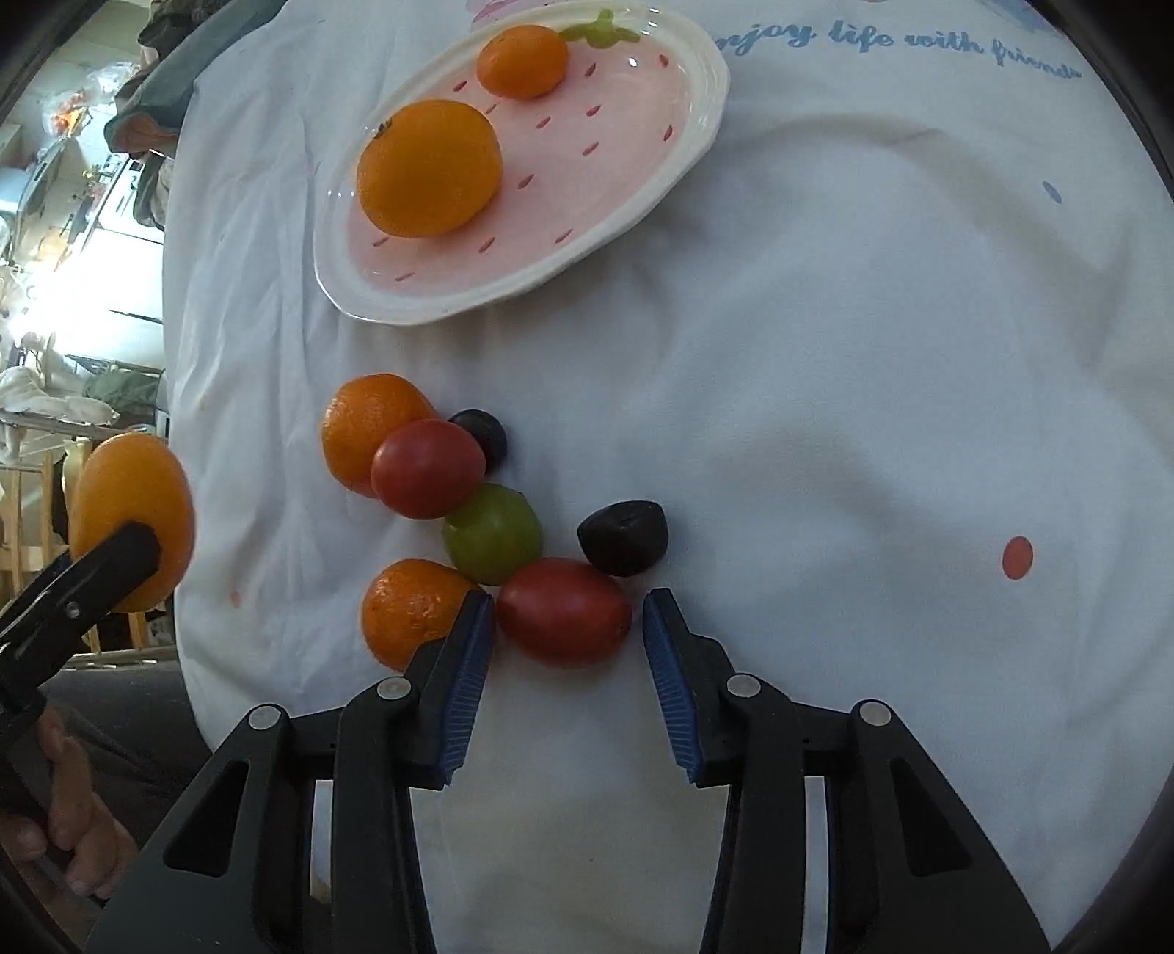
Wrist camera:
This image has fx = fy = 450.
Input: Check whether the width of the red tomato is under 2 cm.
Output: no
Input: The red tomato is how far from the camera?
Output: roughly 11.4 cm
